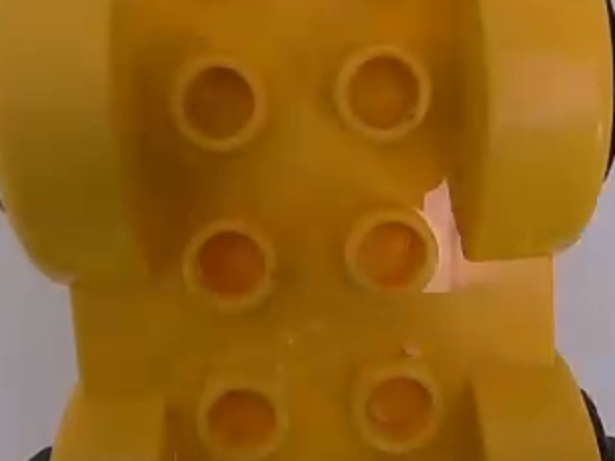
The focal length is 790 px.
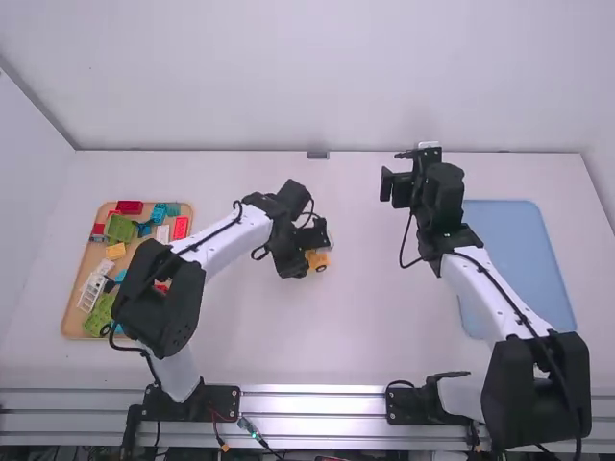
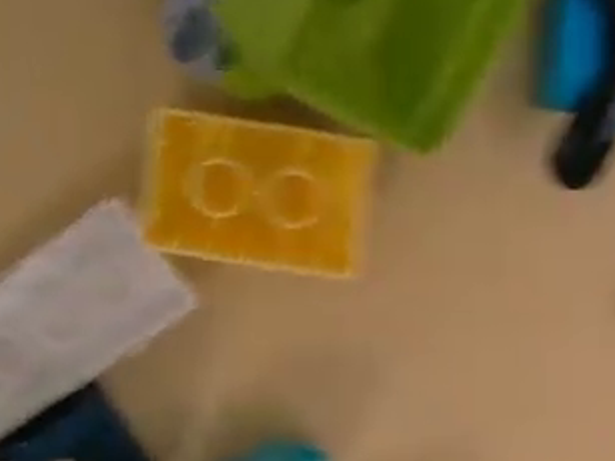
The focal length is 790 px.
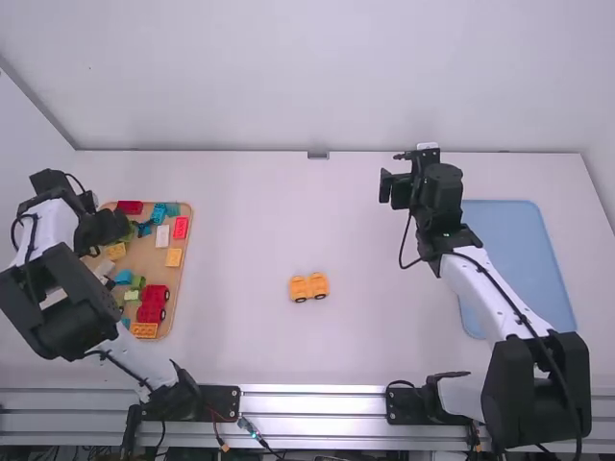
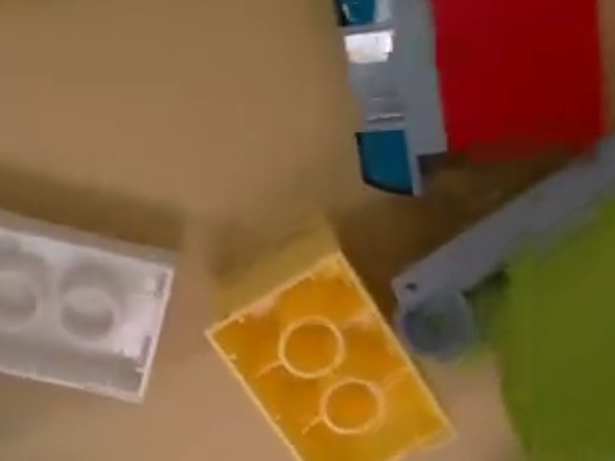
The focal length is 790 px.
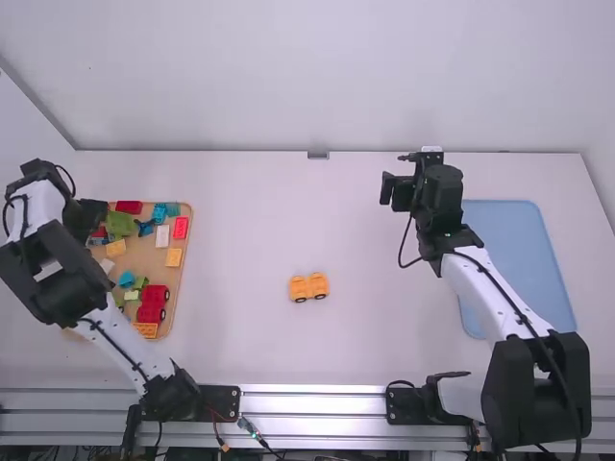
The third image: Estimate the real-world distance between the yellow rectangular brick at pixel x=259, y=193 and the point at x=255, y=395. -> Roughly 6.2cm.
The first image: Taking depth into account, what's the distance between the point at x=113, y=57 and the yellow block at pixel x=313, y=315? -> Roughly 3.1cm.
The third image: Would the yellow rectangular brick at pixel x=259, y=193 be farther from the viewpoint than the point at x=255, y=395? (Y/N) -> N.
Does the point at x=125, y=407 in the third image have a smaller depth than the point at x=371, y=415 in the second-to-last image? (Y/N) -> N.
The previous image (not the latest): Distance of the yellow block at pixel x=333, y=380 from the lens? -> Roughly 16.7cm.
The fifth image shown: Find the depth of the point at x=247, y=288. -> Roughly 16.9cm.
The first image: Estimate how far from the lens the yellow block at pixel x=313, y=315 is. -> Roughly 7.9cm.
